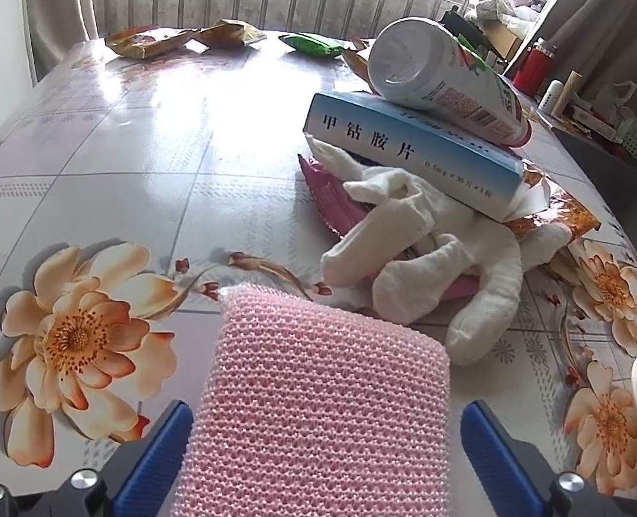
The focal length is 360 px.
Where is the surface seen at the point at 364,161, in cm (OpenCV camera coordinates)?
(2.6, -5.6, 20.2)

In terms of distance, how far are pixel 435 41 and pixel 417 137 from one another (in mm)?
68

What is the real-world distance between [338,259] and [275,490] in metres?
0.085

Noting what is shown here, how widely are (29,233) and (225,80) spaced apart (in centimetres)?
22.2

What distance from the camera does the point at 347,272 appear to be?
5.47 inches

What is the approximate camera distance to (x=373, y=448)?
8.5 centimetres

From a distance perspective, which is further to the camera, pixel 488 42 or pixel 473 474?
pixel 488 42

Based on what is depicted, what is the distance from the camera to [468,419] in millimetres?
101

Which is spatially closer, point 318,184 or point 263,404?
point 263,404

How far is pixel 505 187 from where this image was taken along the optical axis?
16.5 cm

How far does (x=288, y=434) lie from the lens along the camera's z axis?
0.085 metres

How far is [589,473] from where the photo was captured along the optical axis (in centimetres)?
11.4

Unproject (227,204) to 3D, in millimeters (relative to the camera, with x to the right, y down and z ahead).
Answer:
(-47, -29, 187)

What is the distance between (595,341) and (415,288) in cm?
14.0

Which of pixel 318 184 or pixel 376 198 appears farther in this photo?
pixel 318 184

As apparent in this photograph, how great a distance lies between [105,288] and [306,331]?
0.319 feet

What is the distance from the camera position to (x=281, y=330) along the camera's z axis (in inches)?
4.10

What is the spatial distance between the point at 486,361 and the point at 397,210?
79 mm

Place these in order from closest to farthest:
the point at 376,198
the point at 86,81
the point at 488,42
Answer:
the point at 376,198
the point at 86,81
the point at 488,42

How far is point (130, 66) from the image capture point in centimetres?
32.0

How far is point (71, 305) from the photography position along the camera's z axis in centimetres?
13.1

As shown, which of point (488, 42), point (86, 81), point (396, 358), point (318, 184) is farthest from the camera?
point (488, 42)

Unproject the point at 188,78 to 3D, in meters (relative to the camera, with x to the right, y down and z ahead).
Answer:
(-0.121, -0.175, 0.300)
